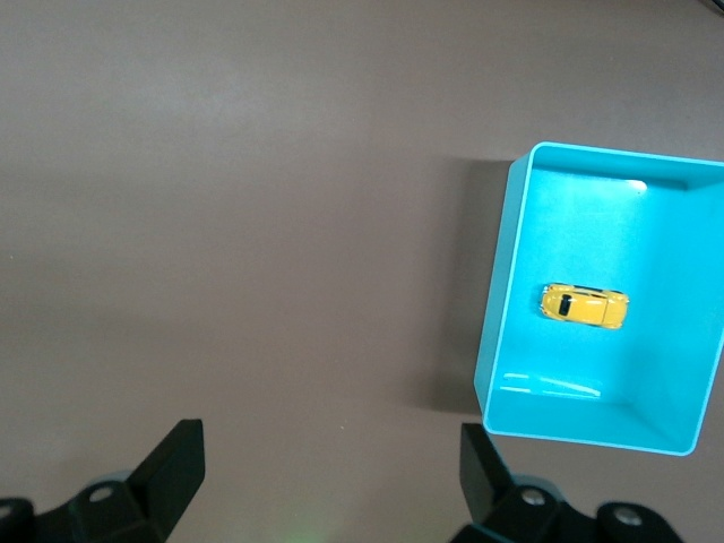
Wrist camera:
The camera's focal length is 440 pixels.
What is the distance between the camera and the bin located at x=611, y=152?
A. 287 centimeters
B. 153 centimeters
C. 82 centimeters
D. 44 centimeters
D.

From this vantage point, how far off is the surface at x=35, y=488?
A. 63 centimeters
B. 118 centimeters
A.

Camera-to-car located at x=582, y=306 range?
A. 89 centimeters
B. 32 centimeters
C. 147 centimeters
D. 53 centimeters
D.

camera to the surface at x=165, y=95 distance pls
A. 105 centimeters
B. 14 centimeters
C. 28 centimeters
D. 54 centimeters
D.

